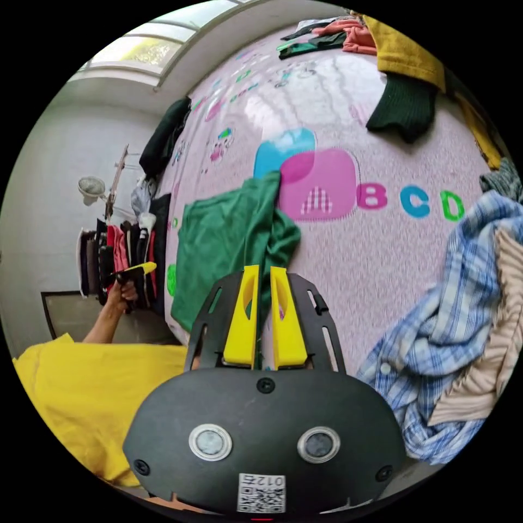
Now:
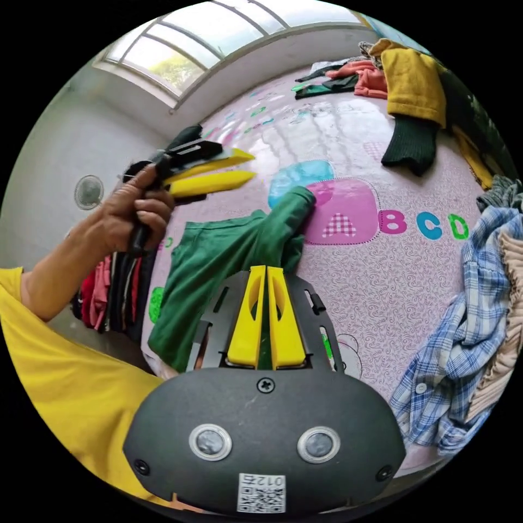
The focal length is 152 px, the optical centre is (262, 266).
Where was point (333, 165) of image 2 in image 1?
[316, 133]
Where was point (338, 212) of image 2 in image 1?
[317, 186]
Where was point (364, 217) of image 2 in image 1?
[342, 190]
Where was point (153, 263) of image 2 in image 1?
[165, 241]
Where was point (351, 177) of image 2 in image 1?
[333, 146]
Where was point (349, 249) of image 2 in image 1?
[325, 225]
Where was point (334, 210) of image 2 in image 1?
[313, 184]
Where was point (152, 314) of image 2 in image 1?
[171, 289]
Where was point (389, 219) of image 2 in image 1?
[368, 193]
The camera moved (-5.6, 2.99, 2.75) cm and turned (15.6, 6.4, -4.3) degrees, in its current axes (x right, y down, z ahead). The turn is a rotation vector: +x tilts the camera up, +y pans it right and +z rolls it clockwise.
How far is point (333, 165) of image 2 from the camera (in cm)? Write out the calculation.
In image 1: (316, 133)
Lens distortion: too large to triangulate
Depth by eye: about 24.9 cm
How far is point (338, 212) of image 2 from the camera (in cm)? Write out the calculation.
In image 1: (317, 186)
Lens distortion: too large to triangulate
Depth by eye: about 22.2 cm
